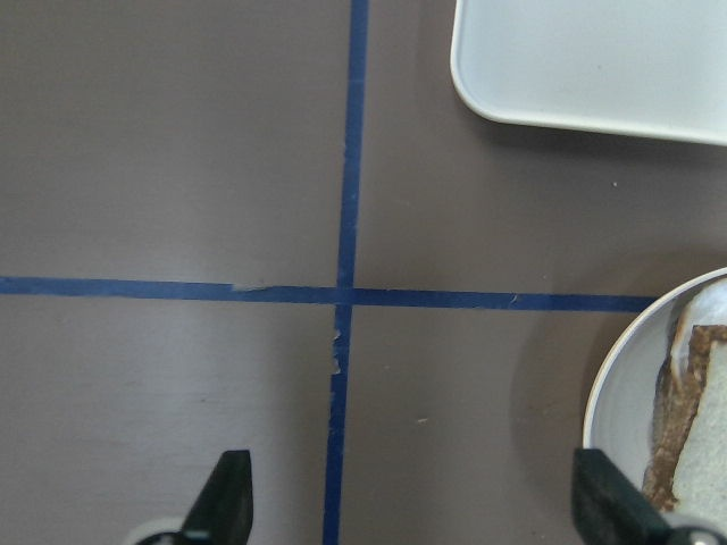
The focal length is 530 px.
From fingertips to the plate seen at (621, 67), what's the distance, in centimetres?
25.8
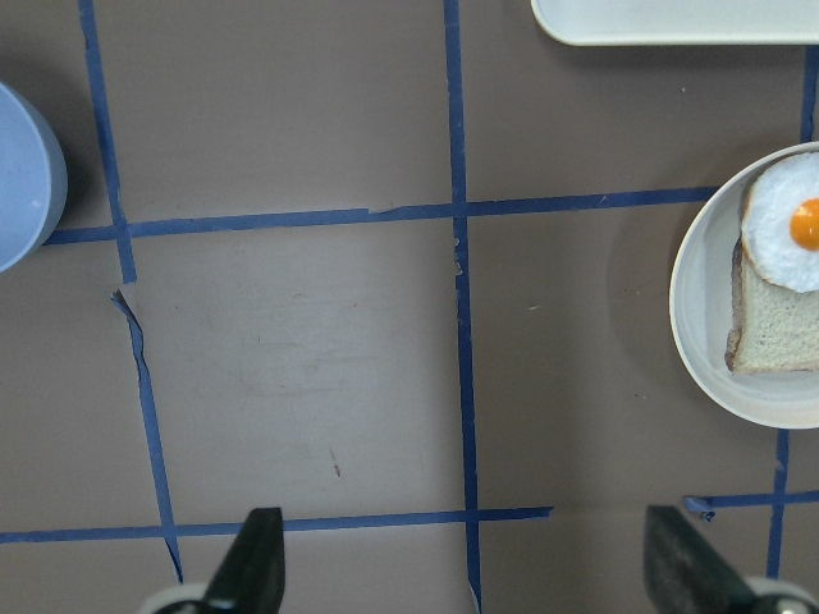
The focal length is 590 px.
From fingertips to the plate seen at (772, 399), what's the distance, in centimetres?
37.4
